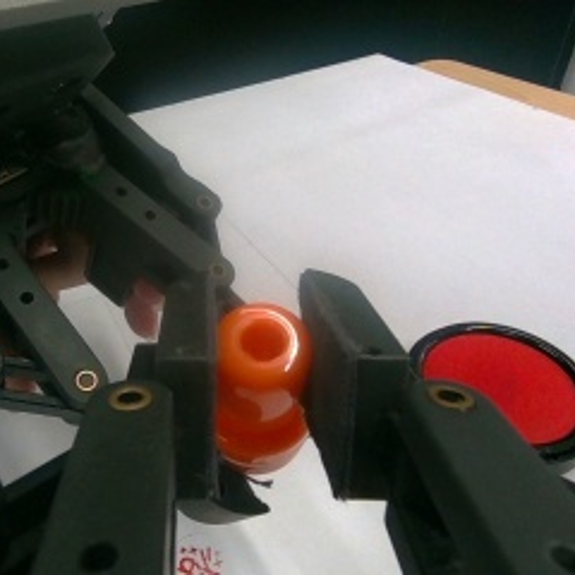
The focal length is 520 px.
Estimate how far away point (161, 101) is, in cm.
54.7
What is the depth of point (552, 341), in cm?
23.1
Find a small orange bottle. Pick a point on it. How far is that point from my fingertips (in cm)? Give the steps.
Where the fingertips would meet: pixel (253, 317), depth ≈ 11.2 cm
Small orange bottle: pixel (264, 365), depth ≈ 9.1 cm
Forward = object depth - fingertip depth = 9.1 - 11.2 = -2.1 cm
Right of the fingertips ≈ 0.0 cm
Down from the fingertips ≈ 0.7 cm
Distance = sqrt(forward^2 + right^2 + down^2) = sqrt((-2.1)^2 + 0.0^2 + 0.7^2) = 2.2 cm
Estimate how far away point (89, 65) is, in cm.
11.1
